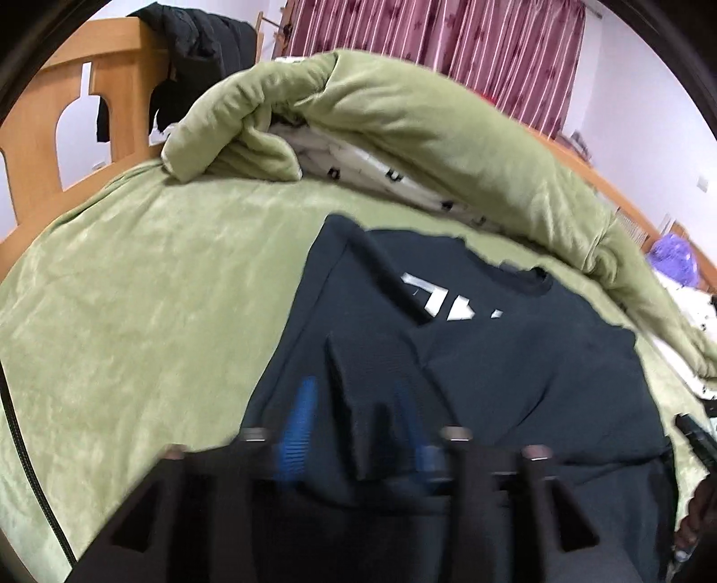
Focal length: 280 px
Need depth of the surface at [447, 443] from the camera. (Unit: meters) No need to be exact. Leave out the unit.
0.08
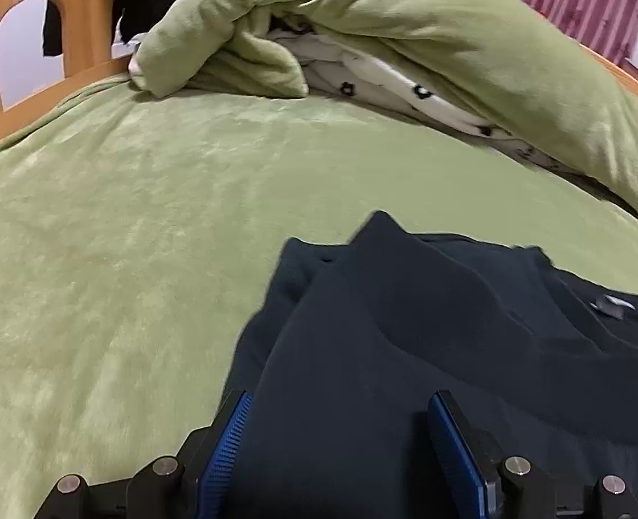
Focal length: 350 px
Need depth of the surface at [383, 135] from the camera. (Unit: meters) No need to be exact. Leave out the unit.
0.40
